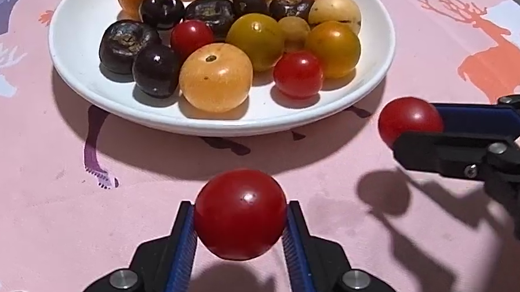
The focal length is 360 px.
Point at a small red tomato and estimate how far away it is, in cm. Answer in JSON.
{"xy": [242, 204], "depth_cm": 10.6}
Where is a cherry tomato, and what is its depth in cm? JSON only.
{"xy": [409, 113], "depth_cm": 15.0}
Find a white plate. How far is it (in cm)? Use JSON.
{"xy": [87, 11], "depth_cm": 26.3}
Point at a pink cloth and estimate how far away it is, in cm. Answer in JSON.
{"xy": [19, 186], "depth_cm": 17.5}
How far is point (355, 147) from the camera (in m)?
0.204
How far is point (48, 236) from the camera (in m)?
0.157
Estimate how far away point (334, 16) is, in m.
0.234
